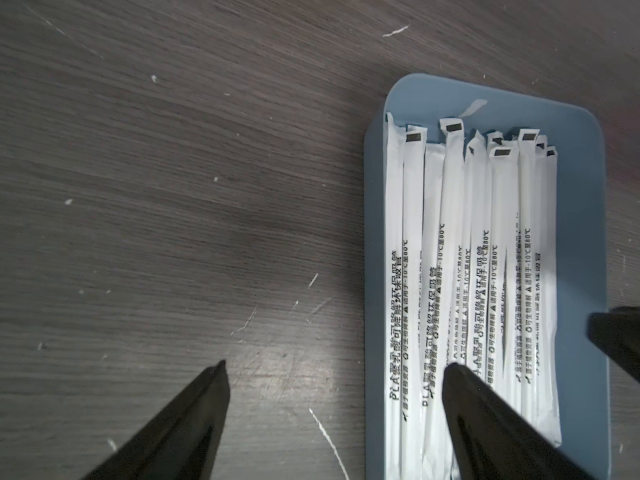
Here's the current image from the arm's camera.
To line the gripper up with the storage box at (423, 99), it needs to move 0.061 metres to the right.
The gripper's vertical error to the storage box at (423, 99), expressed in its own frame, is 0.082 metres up.
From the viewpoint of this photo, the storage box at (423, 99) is 0.171 metres away.
